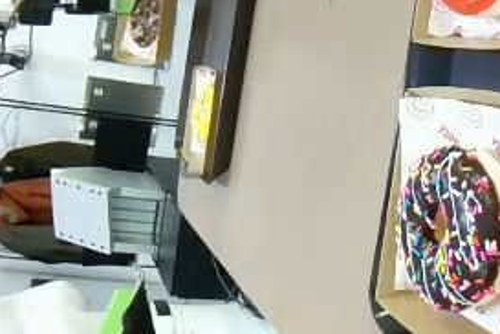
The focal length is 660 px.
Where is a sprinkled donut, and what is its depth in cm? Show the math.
Position in the image: (456, 232)
Edge pixels: (448, 308), (468, 152)
Size in the image = √((468 - 448)² + (308 - 152)²) = 157 px
Physical size ≈ 8.9 cm
Depth = focal length · physical size / size in the image = 660 · 8.9 / 157 = 37.4 cm
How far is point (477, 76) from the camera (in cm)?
41.1
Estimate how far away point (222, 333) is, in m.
1.046
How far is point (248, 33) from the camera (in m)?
0.899
